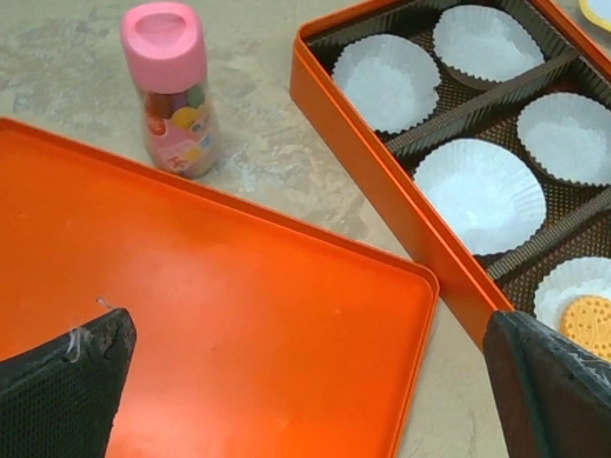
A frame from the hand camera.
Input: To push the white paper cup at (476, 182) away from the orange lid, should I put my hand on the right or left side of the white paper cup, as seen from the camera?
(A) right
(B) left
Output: B
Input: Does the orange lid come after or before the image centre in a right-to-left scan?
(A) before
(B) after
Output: B
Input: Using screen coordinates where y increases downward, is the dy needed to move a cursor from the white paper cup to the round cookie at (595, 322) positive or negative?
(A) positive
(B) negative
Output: A
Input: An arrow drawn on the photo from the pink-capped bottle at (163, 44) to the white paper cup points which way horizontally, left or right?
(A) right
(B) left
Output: A
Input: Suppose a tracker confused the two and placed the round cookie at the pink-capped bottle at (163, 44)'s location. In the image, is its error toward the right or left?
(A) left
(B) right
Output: A
